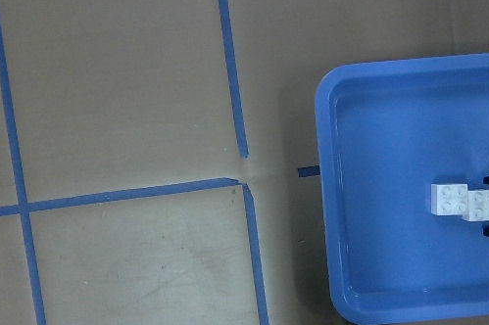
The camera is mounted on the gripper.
* **the block at 449,197 width (cm):** 3.5
* **the block at 449,197 observed depth (cm):** 47.1
* **camera-to-shallow blue plastic tray distance (cm):** 48.6
